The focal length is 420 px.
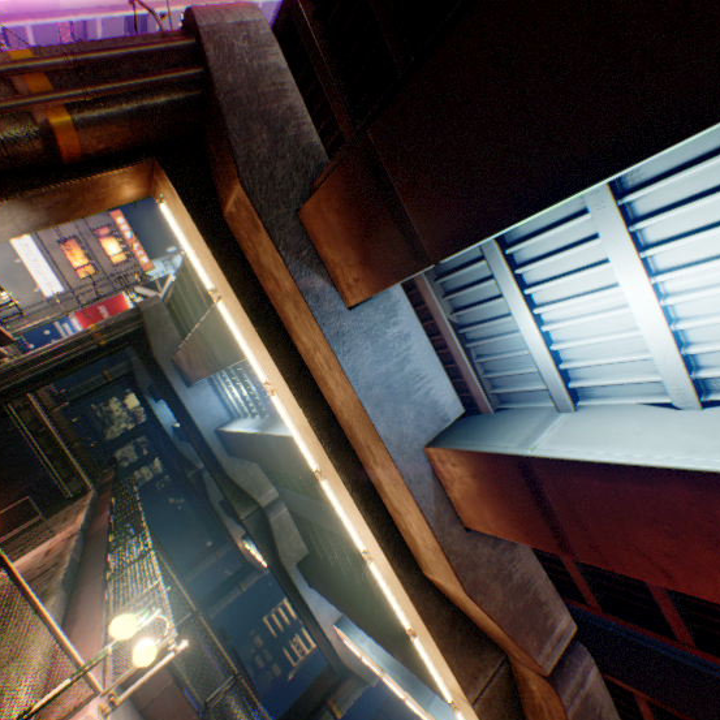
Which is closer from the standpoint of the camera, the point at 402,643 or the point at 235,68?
the point at 235,68

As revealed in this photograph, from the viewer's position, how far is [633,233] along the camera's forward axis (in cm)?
559

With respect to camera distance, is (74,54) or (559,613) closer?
(74,54)

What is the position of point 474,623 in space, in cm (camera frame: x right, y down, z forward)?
(290, 672, 1071)

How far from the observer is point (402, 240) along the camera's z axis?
6.42 metres

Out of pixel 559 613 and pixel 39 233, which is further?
pixel 39 233

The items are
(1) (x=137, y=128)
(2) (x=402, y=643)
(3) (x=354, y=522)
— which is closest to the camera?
(1) (x=137, y=128)

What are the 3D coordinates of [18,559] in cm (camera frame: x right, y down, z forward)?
(-1453, 848, 1695)

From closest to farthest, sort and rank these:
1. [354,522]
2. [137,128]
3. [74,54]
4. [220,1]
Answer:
[74,54] < [137,128] < [354,522] < [220,1]

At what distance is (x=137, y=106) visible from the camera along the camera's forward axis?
727 cm

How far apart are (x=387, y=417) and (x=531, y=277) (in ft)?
12.1

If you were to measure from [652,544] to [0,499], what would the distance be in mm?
39556

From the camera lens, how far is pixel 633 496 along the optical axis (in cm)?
563

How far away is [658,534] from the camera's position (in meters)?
5.64

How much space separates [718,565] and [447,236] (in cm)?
526

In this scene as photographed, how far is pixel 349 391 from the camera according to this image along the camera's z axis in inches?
328

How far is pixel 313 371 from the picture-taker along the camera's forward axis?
9.17 metres

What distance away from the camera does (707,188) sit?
4885 millimetres

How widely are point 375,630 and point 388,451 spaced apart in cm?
1732

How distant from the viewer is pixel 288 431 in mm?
16288

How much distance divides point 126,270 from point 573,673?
132 ft

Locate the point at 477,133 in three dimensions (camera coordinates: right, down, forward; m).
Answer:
(1.30, -2.55, 4.78)

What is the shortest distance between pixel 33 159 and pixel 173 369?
21.4 m
